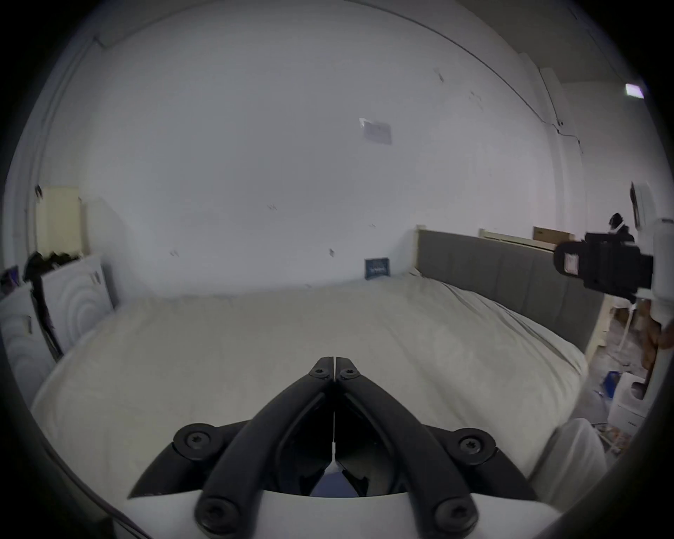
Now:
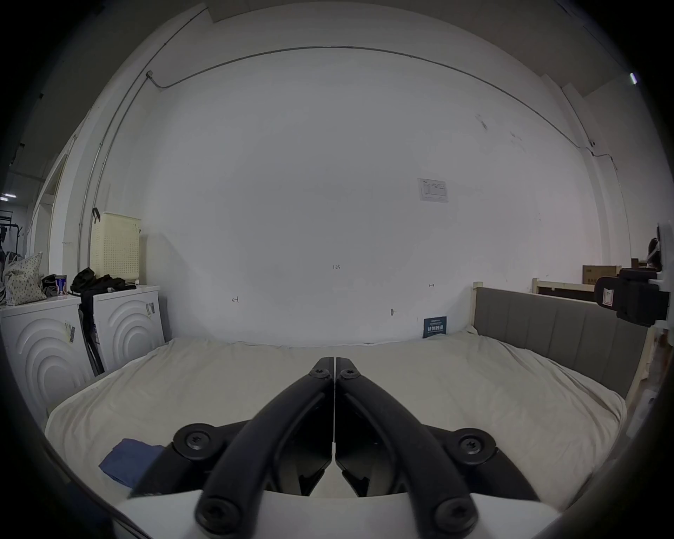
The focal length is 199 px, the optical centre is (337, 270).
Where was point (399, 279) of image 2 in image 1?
[338, 218]
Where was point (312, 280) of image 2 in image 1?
[247, 223]
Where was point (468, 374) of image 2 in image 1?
[408, 311]
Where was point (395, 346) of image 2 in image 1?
[334, 286]
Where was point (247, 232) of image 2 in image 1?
[181, 180]
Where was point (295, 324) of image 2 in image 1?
[233, 271]
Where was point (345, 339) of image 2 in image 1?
[285, 282]
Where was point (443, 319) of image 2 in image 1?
[385, 261]
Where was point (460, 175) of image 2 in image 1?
[407, 121]
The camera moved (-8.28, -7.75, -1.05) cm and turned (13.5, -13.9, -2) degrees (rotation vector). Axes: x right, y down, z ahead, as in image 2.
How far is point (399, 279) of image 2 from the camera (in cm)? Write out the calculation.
Same point in image 1: (338, 218)
Lens distortion: small
Without the rotation = (338, 218) rotated by (-13.5, 13.9, 2) degrees = (388, 266)
Parallax in y = 266 - 279 = -13 px
Pixels from centre = 266 - 270 = -4 px
Depth = (focal length * move down - pixels from centre * move ahead) / parallax = (199 * (-7.75) - (-4) * (-1.05)) / (-13) = (-1542.25 - 4.2) / (-13) = -1546.45 / (-13) = 119.0 cm
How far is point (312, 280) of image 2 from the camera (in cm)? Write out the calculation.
Same point in image 1: (247, 223)
Lens distortion: too large to triangulate
Depth ~ 115.8 cm
